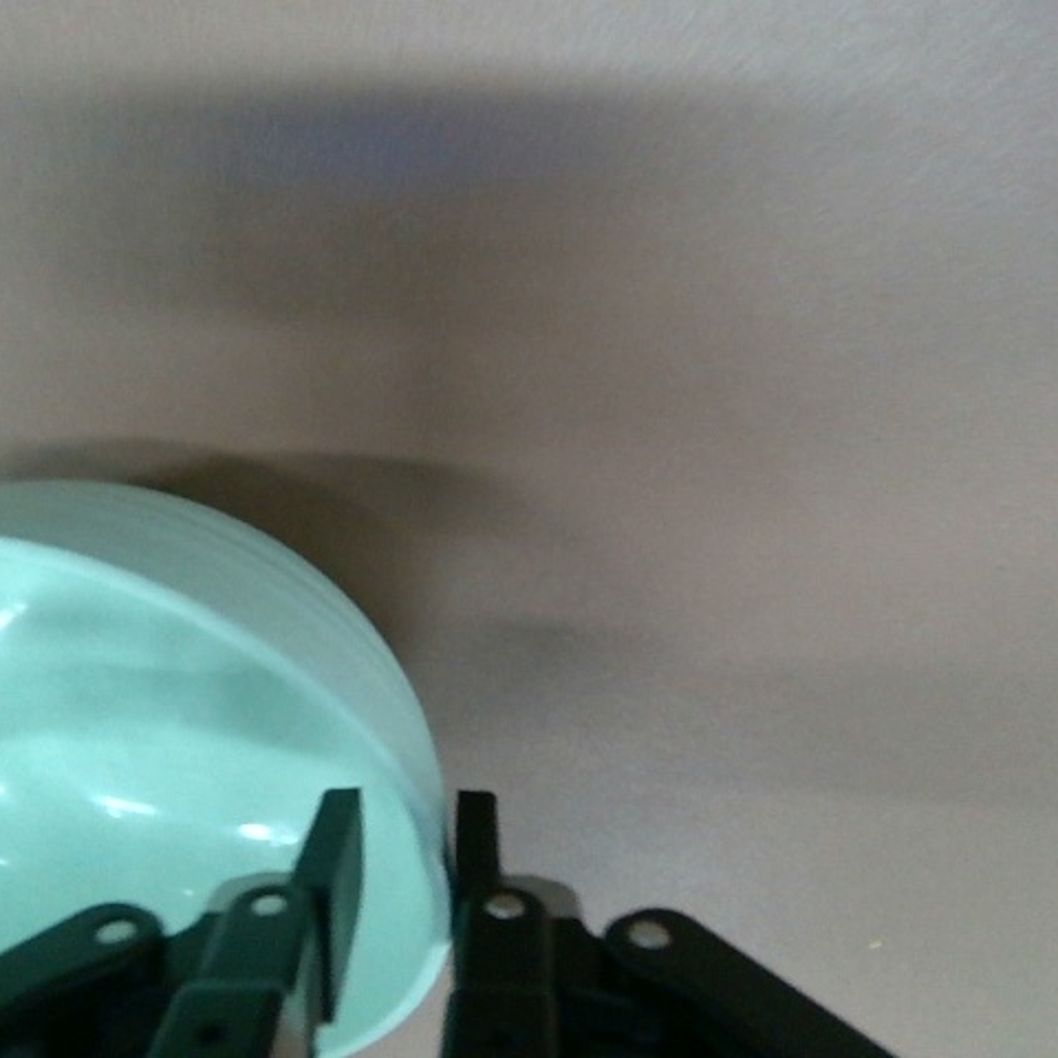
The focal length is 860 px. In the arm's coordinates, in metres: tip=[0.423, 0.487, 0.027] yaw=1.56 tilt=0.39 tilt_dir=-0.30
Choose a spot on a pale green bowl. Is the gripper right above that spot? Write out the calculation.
Pale green bowl: at (49, 699)
Where the gripper would land: (438, 716)
Offset right in the image ~ -0.089 m
Offset up in the image ~ 0.004 m
Image right, in the arm's axes = (cos(yaw), sin(yaw)) = (cos(1.56), sin(1.56)) = (0.011, 1.000)
Image up, in the arm's axes = (-sin(yaw), cos(yaw)) = (-1.000, 0.011)
Move = offset right * image right + offset up * image up = -0.089 * (0.011, 1.000) + 0.004 * (-1.000, 0.011) = (-0.005, -0.089) m
Target = tip + move = (0.423, 0.487) + (-0.005, -0.089) = (0.418, 0.398) m
Distance to move = sqrt((-0.005)**2 + (-0.089)**2) = 0.089 m
Lined up (within 0.02 m)? 0.089 >= 0.02, so no
